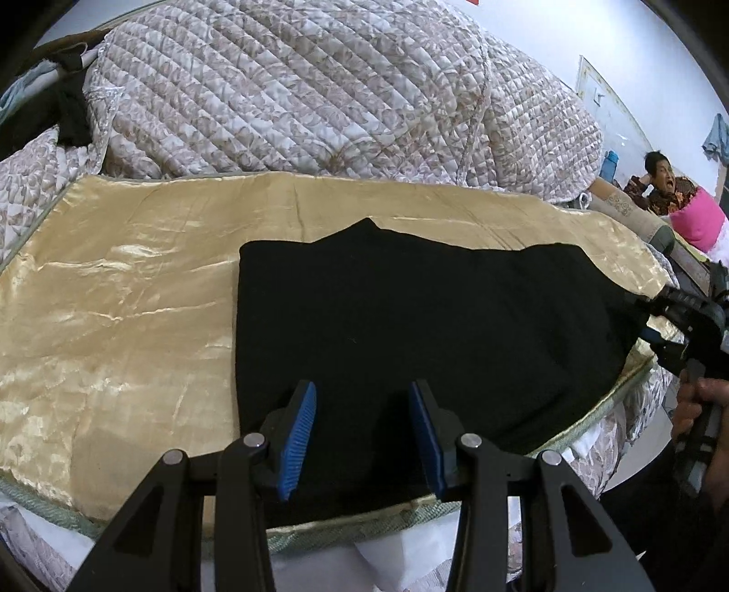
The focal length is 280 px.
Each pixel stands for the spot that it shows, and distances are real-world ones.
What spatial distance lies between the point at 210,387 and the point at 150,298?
0.11m

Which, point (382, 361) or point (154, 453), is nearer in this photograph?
point (154, 453)

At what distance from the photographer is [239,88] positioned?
33.7cm

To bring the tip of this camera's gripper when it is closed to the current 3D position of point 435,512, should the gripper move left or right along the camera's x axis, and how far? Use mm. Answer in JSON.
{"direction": "right", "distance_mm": 36}

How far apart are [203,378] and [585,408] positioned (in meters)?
0.25

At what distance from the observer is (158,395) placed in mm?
117

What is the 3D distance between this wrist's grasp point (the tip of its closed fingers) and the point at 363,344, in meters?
0.03

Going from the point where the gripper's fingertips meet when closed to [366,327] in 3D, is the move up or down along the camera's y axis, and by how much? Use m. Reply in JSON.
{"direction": "up", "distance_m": 0.026}

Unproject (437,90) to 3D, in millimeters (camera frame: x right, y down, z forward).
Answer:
(146, -420, 391)

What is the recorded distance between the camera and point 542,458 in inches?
2.48

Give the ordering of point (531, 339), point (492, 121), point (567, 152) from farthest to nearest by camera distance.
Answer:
point (567, 152) > point (492, 121) > point (531, 339)

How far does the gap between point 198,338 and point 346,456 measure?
114mm

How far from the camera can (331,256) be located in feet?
0.69

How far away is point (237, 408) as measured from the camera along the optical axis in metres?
0.12

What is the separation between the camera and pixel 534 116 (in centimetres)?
49.6

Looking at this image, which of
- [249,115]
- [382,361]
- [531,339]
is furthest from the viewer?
[249,115]

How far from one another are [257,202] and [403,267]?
221mm

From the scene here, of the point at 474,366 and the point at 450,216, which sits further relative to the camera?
the point at 450,216

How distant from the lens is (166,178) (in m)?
0.36

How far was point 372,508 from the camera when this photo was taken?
0.324ft

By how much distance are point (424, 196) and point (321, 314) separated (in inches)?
13.22

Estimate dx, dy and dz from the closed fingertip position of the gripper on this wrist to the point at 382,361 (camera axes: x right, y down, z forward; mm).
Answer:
(12, -9, 18)

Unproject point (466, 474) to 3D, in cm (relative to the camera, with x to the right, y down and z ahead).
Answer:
(3.0, 4.6, 6.6)

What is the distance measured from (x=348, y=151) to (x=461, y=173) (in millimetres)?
279

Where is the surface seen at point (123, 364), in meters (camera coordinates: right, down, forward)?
(-0.145, 0.032, 0.124)

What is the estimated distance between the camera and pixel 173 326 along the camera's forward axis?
159mm

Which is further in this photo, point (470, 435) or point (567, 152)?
point (567, 152)
